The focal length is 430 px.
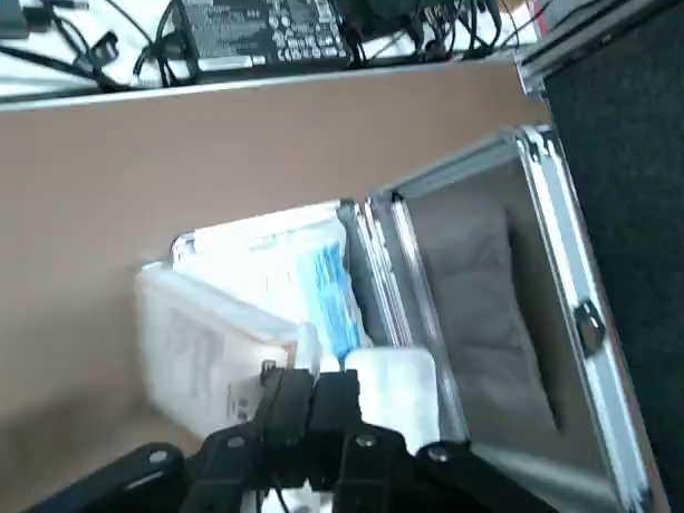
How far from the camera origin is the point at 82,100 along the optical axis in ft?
1.323

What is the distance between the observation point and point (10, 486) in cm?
34.3

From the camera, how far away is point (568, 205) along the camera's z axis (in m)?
0.252

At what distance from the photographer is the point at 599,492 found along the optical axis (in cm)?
28.0

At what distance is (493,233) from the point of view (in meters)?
0.305

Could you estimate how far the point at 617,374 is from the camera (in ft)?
0.826

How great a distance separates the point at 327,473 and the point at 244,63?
441mm

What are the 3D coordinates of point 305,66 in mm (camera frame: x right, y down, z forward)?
(-42, -217, 492)

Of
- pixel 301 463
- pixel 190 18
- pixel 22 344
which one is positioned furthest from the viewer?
pixel 190 18

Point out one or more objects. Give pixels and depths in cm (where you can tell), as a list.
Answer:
- upright silver lid [488, 288]: 31.7 cm
- pale flat packet [205, 338]

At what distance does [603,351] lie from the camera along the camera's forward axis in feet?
0.809

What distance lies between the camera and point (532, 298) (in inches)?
11.26

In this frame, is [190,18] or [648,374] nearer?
[190,18]

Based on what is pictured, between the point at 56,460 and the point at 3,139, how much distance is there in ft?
0.912

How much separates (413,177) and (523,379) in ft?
0.562

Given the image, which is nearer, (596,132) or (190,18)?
(190,18)

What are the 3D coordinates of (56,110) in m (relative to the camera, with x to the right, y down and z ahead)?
(-0.262, -0.133, 0.392)

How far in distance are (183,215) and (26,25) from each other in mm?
213
